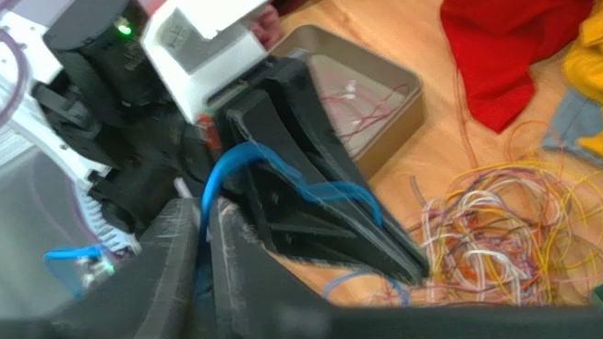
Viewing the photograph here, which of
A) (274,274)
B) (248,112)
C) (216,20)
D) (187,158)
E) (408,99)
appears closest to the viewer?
(274,274)

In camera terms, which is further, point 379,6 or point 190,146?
point 379,6

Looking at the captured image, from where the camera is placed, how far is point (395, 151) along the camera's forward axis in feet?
2.209

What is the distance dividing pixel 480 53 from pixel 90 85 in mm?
487

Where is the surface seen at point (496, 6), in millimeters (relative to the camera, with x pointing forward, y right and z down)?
(634, 194, -166)

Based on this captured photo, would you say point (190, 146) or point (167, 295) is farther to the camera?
point (190, 146)

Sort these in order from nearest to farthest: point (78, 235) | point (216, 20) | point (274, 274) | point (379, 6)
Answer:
point (274, 274) < point (216, 20) < point (78, 235) < point (379, 6)

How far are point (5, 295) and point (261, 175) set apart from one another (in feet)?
1.732

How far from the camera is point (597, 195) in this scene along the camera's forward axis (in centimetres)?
60.3

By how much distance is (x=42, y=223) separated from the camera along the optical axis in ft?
2.387

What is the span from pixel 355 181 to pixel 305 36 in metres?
0.462

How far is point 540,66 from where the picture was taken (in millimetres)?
692

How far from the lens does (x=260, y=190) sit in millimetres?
313

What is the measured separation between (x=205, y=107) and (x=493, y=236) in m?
0.364

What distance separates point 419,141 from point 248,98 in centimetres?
41.3

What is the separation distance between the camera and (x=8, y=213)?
0.750 meters

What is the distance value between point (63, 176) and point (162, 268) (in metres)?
0.722

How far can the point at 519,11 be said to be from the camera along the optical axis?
656mm

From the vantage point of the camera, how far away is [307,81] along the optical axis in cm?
30.7

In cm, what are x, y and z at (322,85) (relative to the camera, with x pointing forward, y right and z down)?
(74.5, 2.3, -10.4)

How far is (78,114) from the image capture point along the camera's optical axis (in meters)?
0.375

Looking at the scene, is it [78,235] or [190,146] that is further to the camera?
[78,235]

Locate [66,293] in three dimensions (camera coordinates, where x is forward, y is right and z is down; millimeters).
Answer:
(83, -34, 18)
